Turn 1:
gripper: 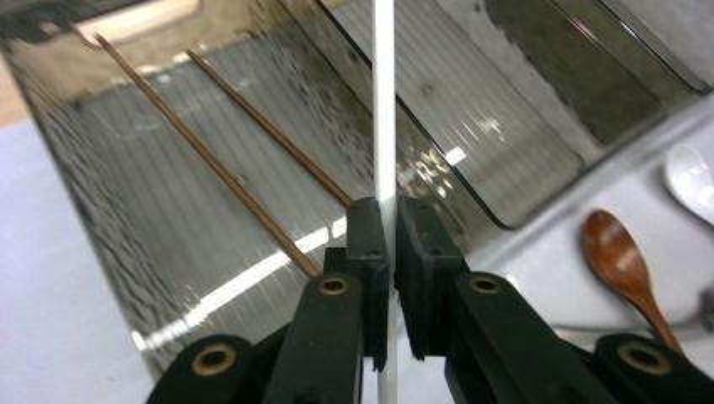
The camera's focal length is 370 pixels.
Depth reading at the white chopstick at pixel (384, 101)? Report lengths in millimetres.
Maybe 98 millimetres.

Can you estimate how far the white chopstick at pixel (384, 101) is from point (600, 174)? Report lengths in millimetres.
Roughly 283 millimetres.

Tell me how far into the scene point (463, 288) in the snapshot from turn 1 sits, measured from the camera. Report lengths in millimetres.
Depth: 69 millimetres.

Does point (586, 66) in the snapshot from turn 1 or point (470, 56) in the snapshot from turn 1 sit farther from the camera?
Point (470, 56) in the snapshot from turn 1, it's more distant.

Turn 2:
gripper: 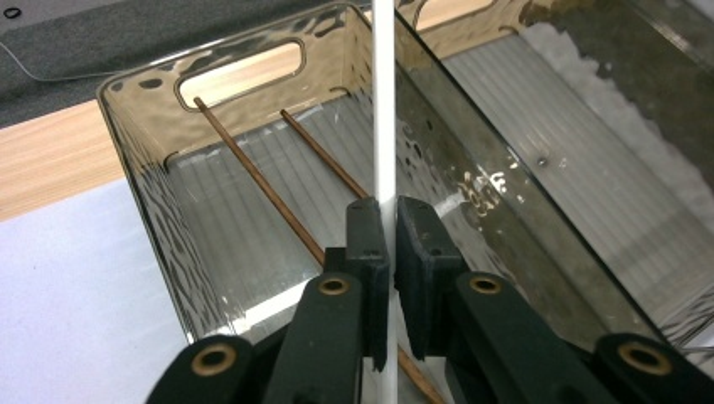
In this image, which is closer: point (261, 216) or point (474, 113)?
point (474, 113)

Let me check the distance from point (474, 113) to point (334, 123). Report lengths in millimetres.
Looks like 115 millimetres.

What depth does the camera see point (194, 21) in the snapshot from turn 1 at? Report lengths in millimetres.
Depth: 283 millimetres.

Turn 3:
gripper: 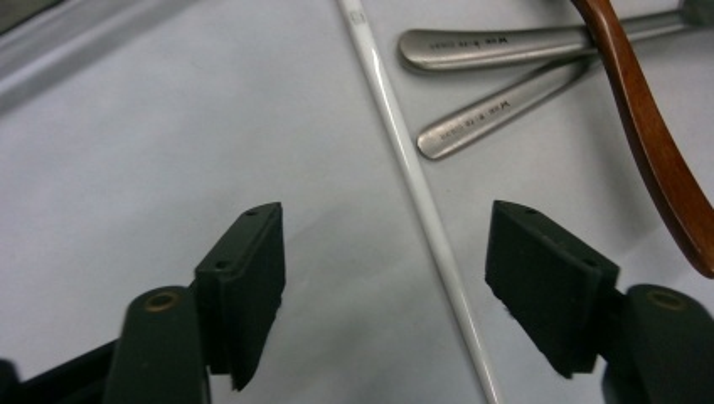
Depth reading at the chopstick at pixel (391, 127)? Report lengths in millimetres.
Estimated at 136 millimetres.

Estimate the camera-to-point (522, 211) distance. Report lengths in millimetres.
Close to 92 millimetres.

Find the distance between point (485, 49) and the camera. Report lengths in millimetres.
The depth is 136 millimetres.

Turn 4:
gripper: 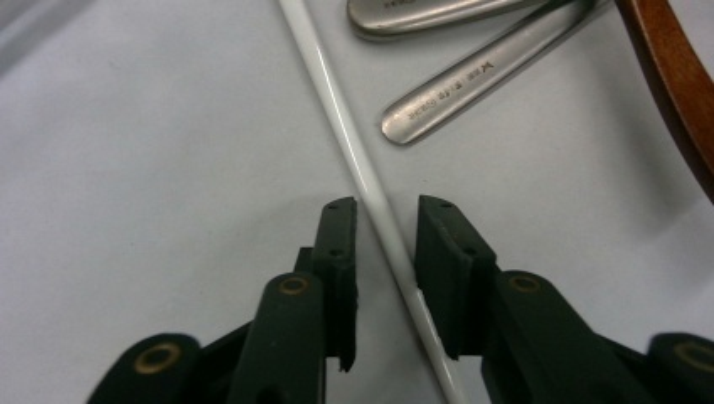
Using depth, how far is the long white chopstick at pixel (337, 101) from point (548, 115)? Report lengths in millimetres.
Just about 66 millimetres.

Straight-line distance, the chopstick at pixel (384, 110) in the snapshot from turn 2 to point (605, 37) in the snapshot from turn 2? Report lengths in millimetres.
Roughly 293 millimetres in a straight line.

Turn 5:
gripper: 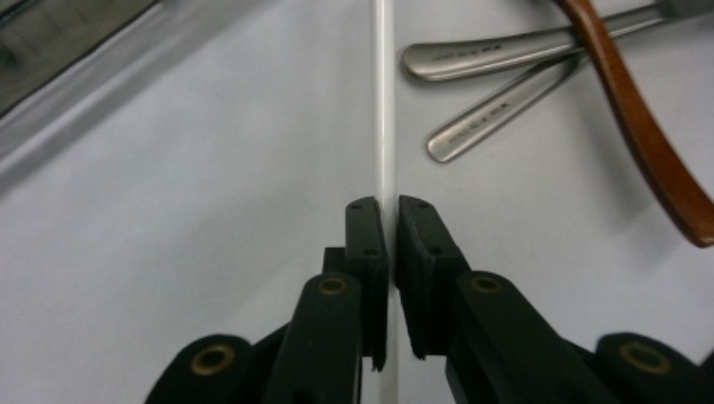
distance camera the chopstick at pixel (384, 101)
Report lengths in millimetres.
Its depth is about 93 millimetres.

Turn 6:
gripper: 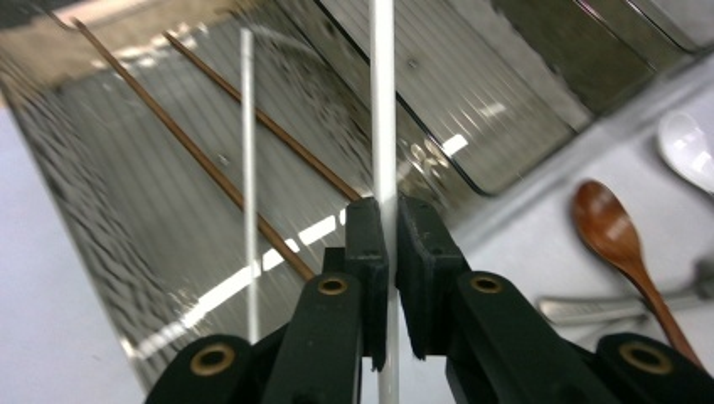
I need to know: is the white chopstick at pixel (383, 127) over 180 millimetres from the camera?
No.

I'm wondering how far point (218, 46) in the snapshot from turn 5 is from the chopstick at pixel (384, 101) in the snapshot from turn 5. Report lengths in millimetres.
Somewhere around 88 millimetres.

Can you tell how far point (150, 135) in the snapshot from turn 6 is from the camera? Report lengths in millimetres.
Maybe 263 millimetres.

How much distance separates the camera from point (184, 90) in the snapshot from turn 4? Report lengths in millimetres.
Maybe 112 millimetres.

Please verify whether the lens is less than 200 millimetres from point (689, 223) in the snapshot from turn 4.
Yes.

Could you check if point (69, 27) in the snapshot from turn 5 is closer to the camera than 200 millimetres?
Yes.

